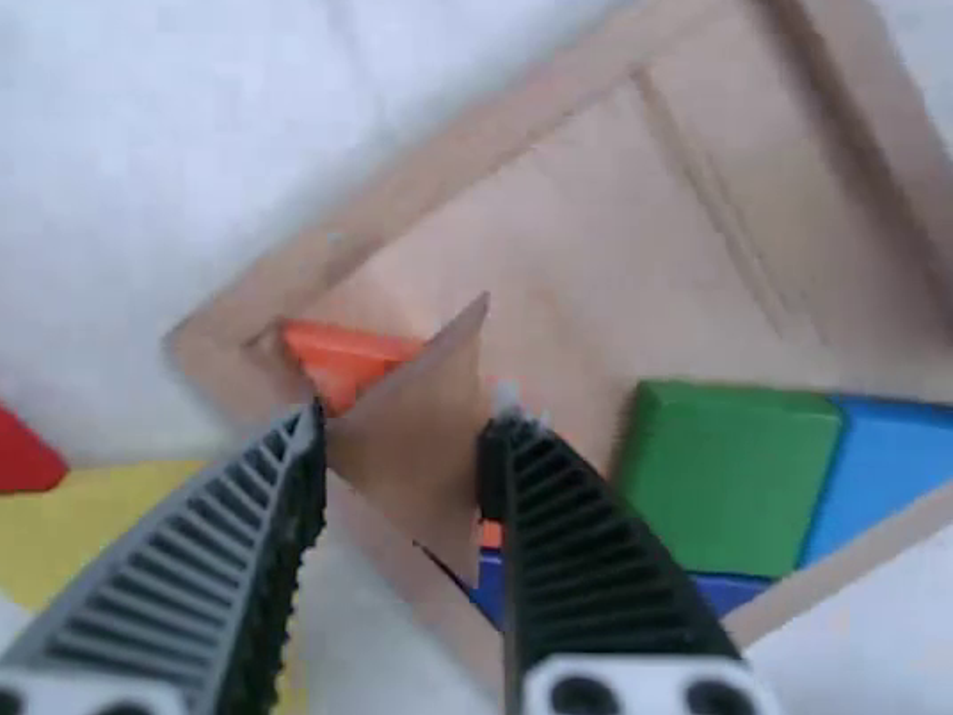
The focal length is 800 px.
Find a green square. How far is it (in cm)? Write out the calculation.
Position in the image: (726, 466)
Opposite edges: (620, 468), (818, 489)
Size in the image = √((818 − 620)² + (489 − 468)²) = 199 px
True size ≈ 3.7 cm
Depth = focal length × true size / size in the image = 800 × 3.7 / 199 = 14.9 cm
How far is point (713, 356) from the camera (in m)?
0.151
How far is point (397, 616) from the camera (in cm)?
16.7
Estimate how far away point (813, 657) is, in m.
0.173
